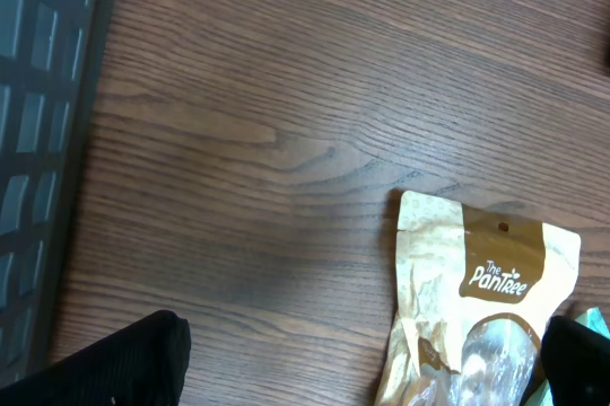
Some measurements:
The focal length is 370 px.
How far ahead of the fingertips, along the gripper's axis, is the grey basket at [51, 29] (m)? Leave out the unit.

0.105

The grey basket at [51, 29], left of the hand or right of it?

left

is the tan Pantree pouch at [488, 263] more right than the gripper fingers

Yes.

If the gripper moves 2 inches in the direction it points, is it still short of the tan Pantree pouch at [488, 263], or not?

Yes.

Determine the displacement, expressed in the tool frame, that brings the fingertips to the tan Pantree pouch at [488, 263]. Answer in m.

0.082 right, 0.065 down, 0.124 forward

